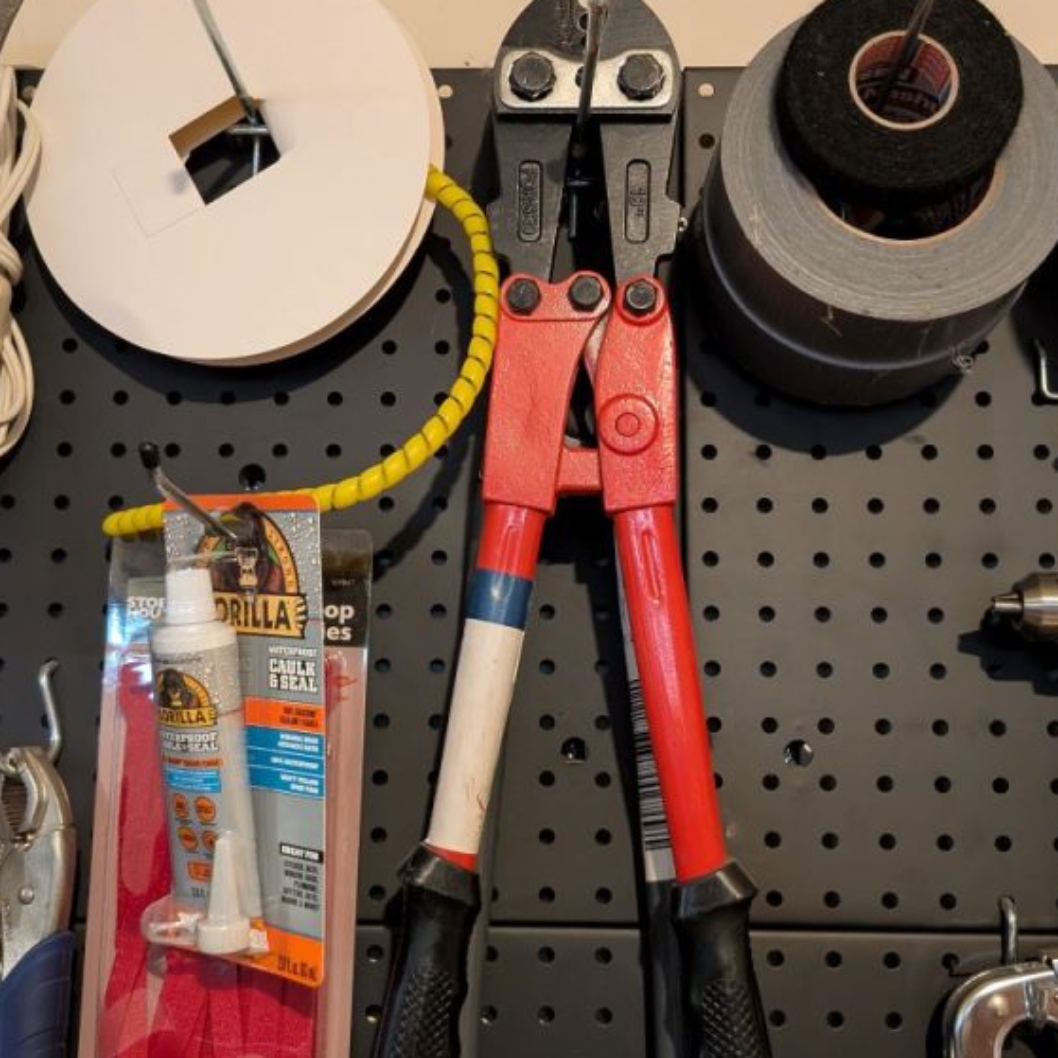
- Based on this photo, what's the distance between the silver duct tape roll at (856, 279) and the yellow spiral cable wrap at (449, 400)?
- 15.4 cm
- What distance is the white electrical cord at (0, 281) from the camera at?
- 55.5 cm
